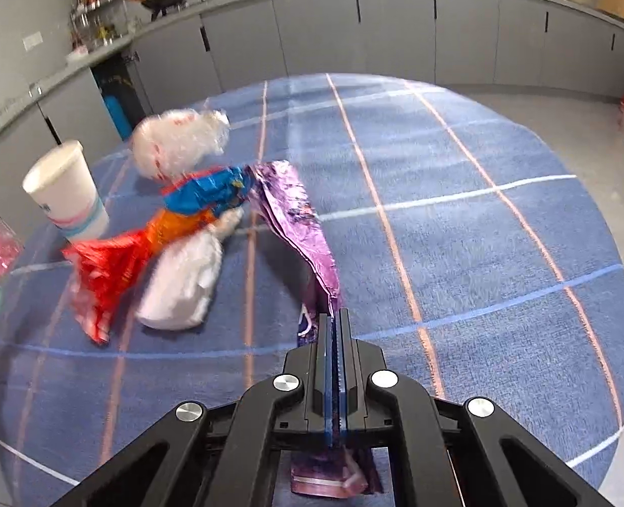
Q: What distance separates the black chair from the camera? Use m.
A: black chair not visible
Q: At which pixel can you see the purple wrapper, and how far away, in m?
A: 301,219, 0.163m
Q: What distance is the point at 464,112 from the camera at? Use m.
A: 0.273
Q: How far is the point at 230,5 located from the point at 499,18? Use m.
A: 1.517
